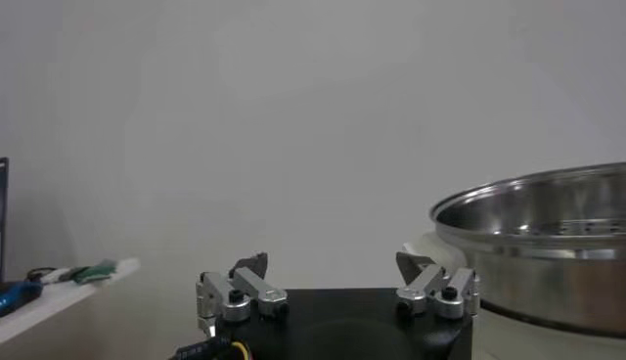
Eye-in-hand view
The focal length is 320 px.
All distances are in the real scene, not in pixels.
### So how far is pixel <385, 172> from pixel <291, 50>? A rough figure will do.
approx. 12 inches

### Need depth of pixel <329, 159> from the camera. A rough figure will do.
approx. 26 inches

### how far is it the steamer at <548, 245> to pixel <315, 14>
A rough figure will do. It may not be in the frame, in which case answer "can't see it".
approx. 22 inches

